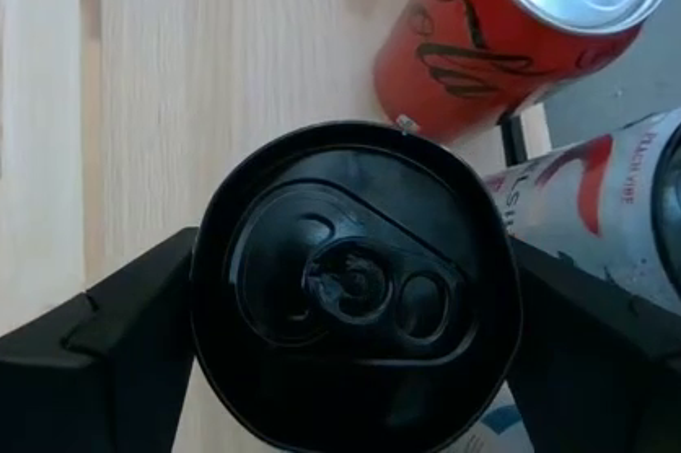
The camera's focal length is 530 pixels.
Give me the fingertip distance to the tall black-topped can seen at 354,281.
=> about 0.022 m
